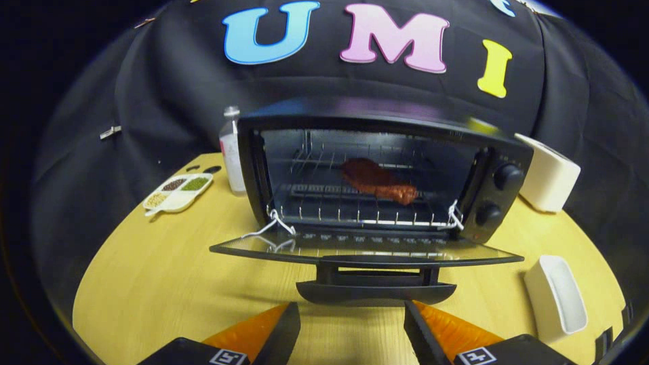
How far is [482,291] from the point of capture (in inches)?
7.60

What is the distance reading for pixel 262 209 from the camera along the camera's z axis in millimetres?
272

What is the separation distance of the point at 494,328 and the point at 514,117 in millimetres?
964

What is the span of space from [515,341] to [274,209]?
28.4 centimetres

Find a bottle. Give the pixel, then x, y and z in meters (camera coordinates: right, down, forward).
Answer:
[230,146], at (-0.166, -0.078, 0.368)

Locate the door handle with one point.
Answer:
[376, 292]

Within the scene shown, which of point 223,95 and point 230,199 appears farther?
point 223,95

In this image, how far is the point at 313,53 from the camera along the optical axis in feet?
1.96

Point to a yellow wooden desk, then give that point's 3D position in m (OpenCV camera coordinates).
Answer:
[169,281], at (-0.226, 0.143, 0.225)

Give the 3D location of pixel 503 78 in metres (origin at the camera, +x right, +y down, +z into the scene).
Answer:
(0.681, -0.539, 0.577)

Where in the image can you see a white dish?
(556, 295)

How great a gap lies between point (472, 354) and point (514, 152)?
0.23m

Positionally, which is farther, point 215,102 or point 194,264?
point 215,102

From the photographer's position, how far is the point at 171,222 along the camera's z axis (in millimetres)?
350

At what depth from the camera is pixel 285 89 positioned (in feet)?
2.15

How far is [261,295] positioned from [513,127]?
1.08 m

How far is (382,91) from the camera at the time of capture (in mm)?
657

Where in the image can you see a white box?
(546, 173)

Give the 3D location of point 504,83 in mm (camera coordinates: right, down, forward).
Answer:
(687, -513, 588)

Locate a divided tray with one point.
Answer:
(178, 192)

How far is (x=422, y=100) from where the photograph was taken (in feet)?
2.17

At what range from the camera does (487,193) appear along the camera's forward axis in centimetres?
20.6

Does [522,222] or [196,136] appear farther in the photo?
[196,136]
